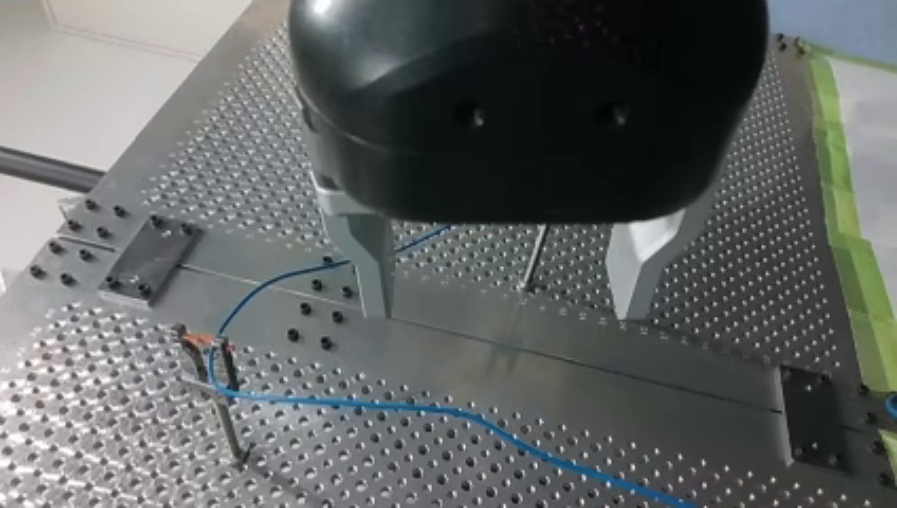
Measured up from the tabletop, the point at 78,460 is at 0.0 centimeters.
